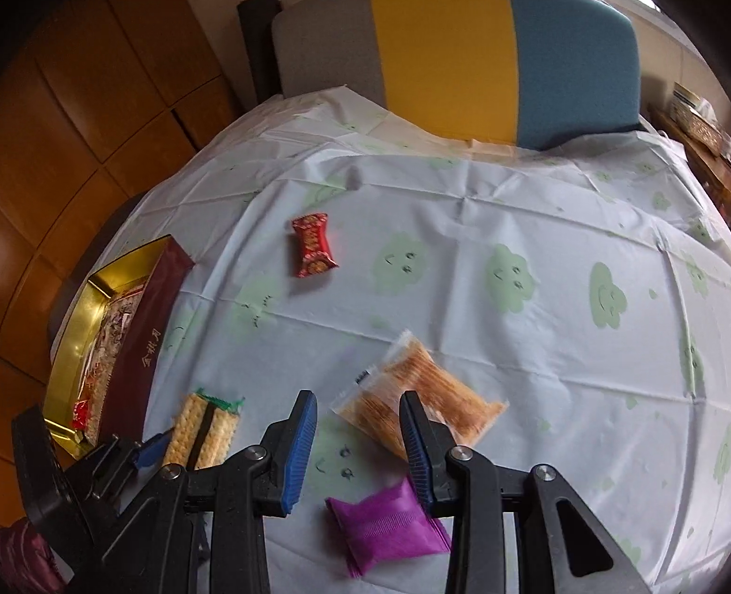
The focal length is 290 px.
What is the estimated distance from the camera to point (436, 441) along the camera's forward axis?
0.080 m

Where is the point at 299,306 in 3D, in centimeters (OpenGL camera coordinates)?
(-5.5, -0.8, -23.5)

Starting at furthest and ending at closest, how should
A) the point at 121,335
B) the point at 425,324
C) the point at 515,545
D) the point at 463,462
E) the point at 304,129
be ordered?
1. the point at 304,129
2. the point at 121,335
3. the point at 425,324
4. the point at 515,545
5. the point at 463,462

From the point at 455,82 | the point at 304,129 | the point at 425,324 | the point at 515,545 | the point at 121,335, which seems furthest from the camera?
the point at 455,82

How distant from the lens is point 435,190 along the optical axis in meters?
0.283

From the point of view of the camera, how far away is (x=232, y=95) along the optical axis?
1066 mm

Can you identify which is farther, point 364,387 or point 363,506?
point 364,387

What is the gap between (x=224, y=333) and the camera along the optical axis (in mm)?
231

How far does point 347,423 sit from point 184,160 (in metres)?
1.294

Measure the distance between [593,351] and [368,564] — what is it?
21.0cm

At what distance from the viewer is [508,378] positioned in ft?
0.566

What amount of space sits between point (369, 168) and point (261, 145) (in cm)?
26.8

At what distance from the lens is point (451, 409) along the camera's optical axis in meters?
0.151

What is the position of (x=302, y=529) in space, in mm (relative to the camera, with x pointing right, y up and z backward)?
(-40, -149, -138)

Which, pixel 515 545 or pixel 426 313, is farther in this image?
pixel 426 313

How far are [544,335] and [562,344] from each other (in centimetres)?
1.7

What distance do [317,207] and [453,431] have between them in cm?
25.4

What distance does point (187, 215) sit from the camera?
395mm

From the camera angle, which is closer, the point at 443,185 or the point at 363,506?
the point at 363,506

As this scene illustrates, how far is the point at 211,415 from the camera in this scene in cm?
17.4

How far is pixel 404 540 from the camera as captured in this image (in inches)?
4.26

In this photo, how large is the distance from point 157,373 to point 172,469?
0.236m

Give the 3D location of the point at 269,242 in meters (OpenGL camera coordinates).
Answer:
(-0.098, 0.057, -0.283)
